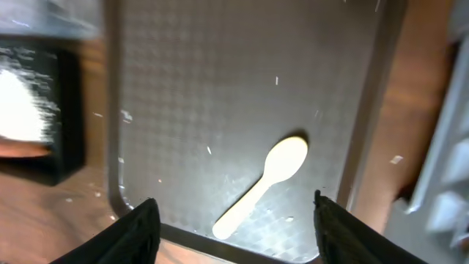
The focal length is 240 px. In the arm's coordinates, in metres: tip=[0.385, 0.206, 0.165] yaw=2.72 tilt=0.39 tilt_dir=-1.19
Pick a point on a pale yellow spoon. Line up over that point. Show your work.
Pale yellow spoon: pixel (286, 158)
Spot straight below the gripper: (278, 139)
Gap right in the picture ≈ 0.011 m
Gap up in the picture ≈ -0.016 m
Picture right, in the arm's axes = (cos(yaw), sin(yaw)) = (cos(2.72), sin(2.72)) = (-0.912, 0.409)
Picture up, in the arm's axes = (-sin(yaw), cos(yaw)) = (-0.409, -0.912)
Move = gap right × picture right + gap up × picture up = 0.011 × (-0.912, 0.409) + (-0.016) × (-0.409, -0.912) = (-0.003, 0.019) m
New position = tip + move = (0.385, 0.206) + (-0.003, 0.019) = (0.382, 0.225) m
Length of the move = √((-0.003)² + 0.019²) = 0.019 m
Already lined up (within 0.02 m)? 0.019 < 0.02, so yes
